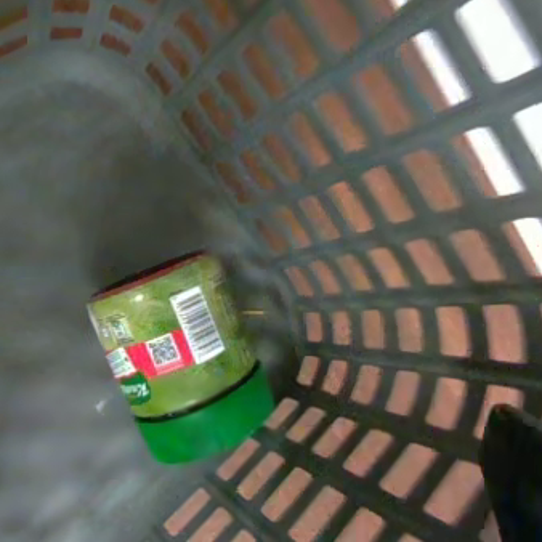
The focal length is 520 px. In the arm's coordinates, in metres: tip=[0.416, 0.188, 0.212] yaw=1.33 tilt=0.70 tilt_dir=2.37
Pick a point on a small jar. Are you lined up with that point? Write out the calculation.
Small jar: pixel (172, 350)
Spot straight below the gripper: (81, 363)
Gap right in the image ≈ 0.027 m
Gap up in the image ≈ 0.011 m
Image right, in the arm's axes = (cos(yaw), sin(yaw)) = (cos(1.33), sin(1.33)) = (0.238, 0.971)
Image up, in the arm's axes = (-sin(yaw), cos(yaw)) = (-0.971, 0.238)
Move = gap right * image right + gap up * image up = 0.027 * (0.238, 0.971) + 0.011 * (-0.971, 0.238) = (-0.004, 0.029) m
Target = tip + move = (0.416, 0.188) + (-0.004, 0.029) = (0.412, 0.217) m
Length of the move = sqrt((-0.004)^2 + 0.029^2) = 0.029 m
Lined up (within 0.02 m)? 0.029 >= 0.02, so no
